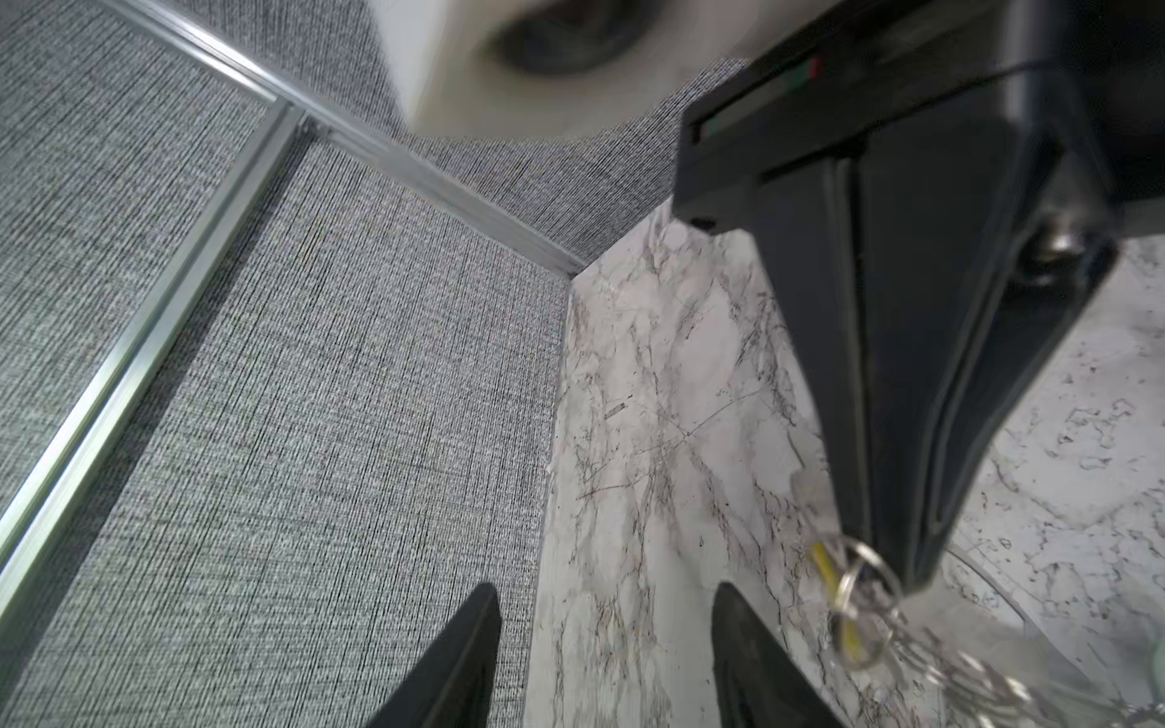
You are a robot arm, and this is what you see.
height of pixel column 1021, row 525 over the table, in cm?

0.0 centimetres

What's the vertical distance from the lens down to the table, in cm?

32.6 centimetres

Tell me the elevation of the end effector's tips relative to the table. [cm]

25.9 centimetres

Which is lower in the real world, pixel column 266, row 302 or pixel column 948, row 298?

Pixel column 948, row 298

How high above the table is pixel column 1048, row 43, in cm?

26.6 centimetres

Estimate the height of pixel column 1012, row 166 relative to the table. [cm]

26.2 centimetres

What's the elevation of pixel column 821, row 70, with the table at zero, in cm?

27.0 centimetres

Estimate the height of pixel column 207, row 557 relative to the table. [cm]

35.3 centimetres

